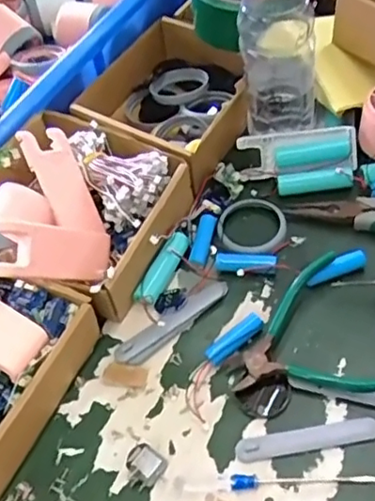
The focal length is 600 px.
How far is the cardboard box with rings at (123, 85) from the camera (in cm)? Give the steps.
Endpoints: (110, 64), (233, 145)
True size ~ 14.3 cm
Size in the image = sqrt((233 - 110)**2 + (145 - 64)**2) = 147 px
Depth = focal length * true size / size in the image = 600 * 14.3 / 147 = 58.4 cm
